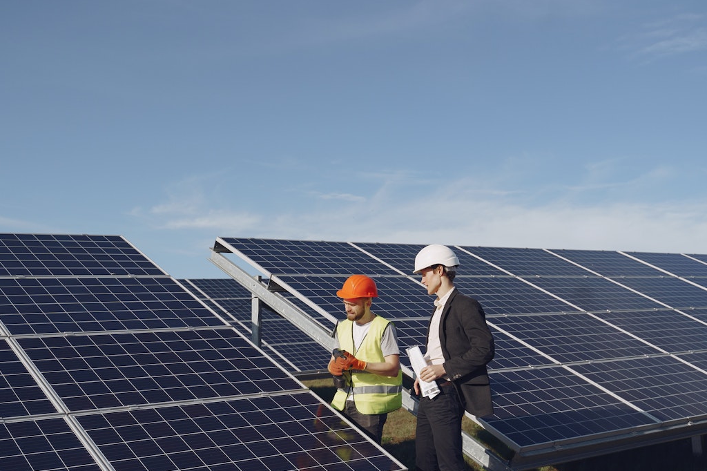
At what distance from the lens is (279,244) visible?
595 inches

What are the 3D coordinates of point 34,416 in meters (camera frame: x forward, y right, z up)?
(7.36, -3.20, -1.82)

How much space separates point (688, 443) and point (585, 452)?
5.09 metres

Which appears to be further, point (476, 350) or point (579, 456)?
point (579, 456)

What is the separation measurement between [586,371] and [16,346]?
8686 mm

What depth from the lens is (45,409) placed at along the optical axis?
7.52 metres

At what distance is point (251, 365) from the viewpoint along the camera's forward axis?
9.48 m

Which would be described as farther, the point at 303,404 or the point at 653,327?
the point at 653,327

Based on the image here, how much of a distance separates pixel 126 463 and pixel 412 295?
25.6 ft

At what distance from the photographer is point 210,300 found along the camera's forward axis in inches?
824

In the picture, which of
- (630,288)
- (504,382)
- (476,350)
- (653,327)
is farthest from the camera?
(630,288)

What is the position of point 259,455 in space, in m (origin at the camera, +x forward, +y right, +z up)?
(7.59, -0.96, -2.24)

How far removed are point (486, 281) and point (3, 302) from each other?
987cm

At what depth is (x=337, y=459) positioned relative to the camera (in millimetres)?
7804

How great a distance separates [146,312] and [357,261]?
633 cm

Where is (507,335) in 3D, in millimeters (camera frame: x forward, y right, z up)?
(13118, 2663, -1735)

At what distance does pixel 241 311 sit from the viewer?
22051 mm

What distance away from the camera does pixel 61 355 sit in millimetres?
8616

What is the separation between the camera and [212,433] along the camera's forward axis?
7.84 m

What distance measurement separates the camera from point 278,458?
760 cm

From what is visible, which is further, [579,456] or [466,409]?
[579,456]

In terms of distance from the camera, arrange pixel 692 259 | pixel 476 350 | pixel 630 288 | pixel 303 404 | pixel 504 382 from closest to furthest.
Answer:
pixel 476 350 < pixel 303 404 < pixel 504 382 < pixel 630 288 < pixel 692 259

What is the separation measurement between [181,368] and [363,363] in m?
2.31
